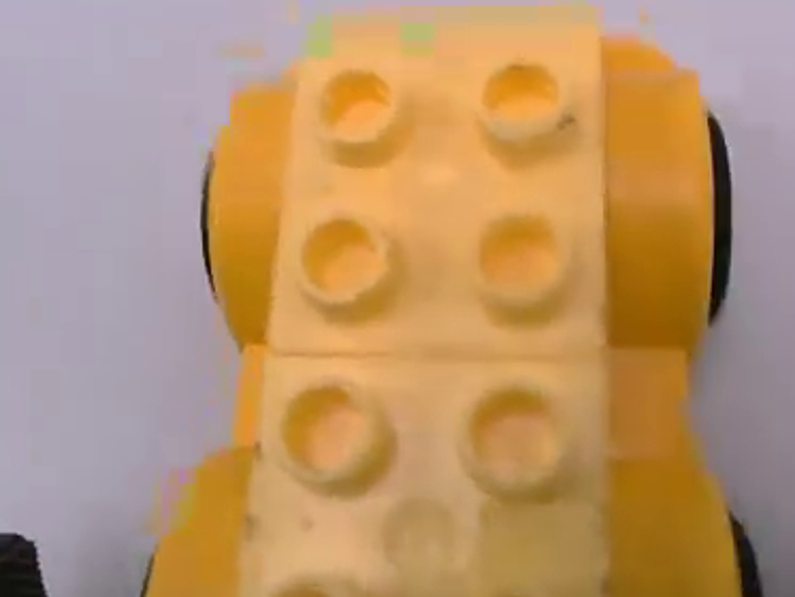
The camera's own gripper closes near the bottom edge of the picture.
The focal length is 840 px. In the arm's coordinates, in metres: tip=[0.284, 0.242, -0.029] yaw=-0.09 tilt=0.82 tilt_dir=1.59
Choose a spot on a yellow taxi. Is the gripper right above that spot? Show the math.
Yellow taxi: at (435, 391)
Spot straight below the gripper: (443, 578)
Error right in the picture ≈ 0.004 m
Error up in the picture ≈ 0.014 m
Picture right, in the arm's axes = (cos(yaw), sin(yaw)) = (cos(-0.09), sin(-0.09)) = (0.996, -0.090)
Picture up, in the arm's axes = (-sin(yaw), cos(yaw)) = (0.090, 0.996)
Move = error right × picture right + error up × picture up = 0.004 × (0.996, -0.090) + 0.014 × (0.090, 0.996) = (0.005, 0.014) m
Goal = tip + move = (0.284, 0.242) + (0.005, 0.014) = (0.289, 0.256) m
Distance to move = √(0.005² + 0.014²) = 0.015 m
Lined up (within 0.02 m)? 0.015 < 0.02, so yes
